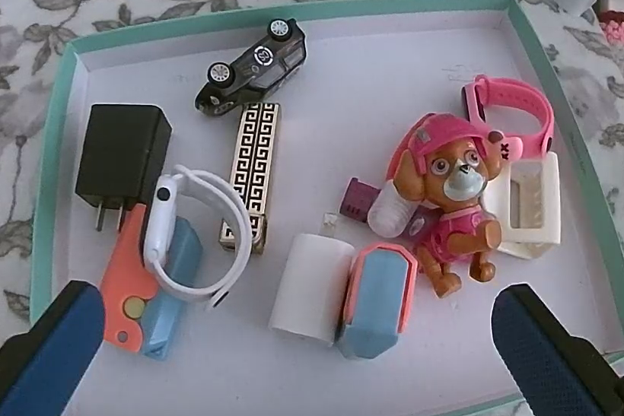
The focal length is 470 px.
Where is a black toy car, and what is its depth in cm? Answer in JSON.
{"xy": [246, 80], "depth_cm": 24.6}
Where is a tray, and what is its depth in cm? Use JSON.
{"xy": [237, 385], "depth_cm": 20.0}
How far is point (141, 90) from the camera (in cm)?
27.9
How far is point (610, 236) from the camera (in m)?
0.203
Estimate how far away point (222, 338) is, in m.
0.211
